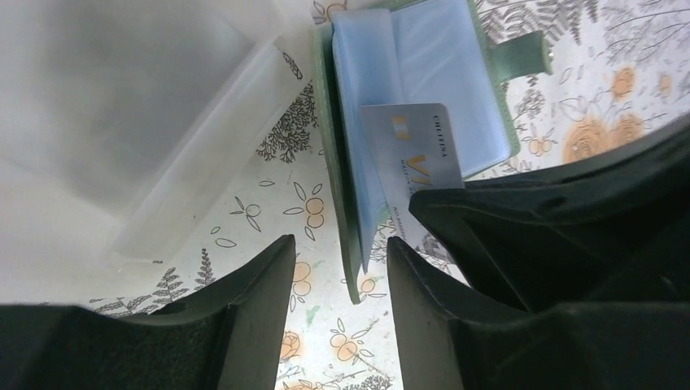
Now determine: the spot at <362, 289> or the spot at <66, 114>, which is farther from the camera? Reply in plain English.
Between the spot at <66, 114> and the spot at <362, 289>, the one that lies farther from the camera is the spot at <362, 289>.
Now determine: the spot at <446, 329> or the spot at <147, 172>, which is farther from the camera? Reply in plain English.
Between the spot at <147, 172> and the spot at <446, 329>, the one that lies farther from the camera is the spot at <147, 172>.
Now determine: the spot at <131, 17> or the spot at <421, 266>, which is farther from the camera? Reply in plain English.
Between the spot at <421, 266> and the spot at <131, 17>, the one that lies farther from the camera is the spot at <131, 17>.
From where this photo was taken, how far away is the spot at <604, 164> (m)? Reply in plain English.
Looking through the camera, the spot at <604, 164> is about 0.099 meters away.
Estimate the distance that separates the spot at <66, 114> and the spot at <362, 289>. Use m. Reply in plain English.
The Euclidean distance from the spot at <66, 114> to the spot at <362, 289> measures 0.163 meters.
